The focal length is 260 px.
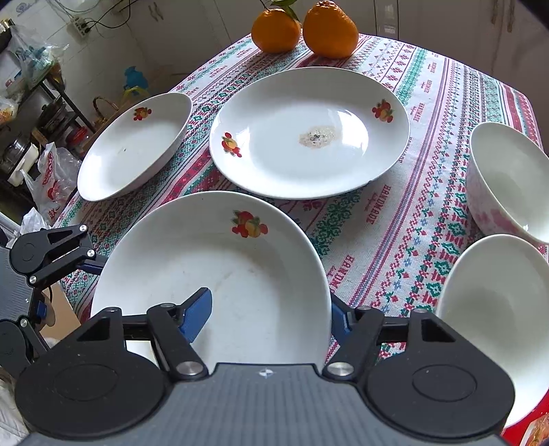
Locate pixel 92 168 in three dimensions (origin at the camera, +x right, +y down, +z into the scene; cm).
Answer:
(-24.2, -9.3, 28.6)

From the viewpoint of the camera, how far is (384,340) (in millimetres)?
83

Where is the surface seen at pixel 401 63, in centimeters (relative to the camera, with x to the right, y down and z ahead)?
(19.9, -25.3, 27.3)

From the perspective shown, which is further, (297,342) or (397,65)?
(397,65)

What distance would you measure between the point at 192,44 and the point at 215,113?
1369 millimetres

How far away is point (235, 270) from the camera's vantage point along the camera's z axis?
16.8cm

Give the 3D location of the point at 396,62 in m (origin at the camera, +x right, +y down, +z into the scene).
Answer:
(0.191, -0.255, 0.277)

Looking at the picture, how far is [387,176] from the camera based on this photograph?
0.650 feet

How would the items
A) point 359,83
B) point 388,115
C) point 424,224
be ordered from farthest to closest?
point 359,83
point 388,115
point 424,224

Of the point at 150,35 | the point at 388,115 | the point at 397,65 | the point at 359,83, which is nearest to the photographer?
the point at 388,115

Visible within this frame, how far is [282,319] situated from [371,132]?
0.187 meters

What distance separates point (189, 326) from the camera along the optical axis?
10.0 centimetres

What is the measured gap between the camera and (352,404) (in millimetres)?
44

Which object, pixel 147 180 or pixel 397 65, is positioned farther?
pixel 397 65

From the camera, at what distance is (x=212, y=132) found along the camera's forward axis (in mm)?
223

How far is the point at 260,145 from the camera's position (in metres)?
0.244

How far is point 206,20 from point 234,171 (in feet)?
4.421

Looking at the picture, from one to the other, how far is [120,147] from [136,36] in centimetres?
172.5

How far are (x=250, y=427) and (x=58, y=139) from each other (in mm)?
1661

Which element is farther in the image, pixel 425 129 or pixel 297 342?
pixel 425 129

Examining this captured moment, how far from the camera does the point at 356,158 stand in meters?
0.209

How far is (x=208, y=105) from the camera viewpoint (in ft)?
1.005

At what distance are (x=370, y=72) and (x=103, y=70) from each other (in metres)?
1.809
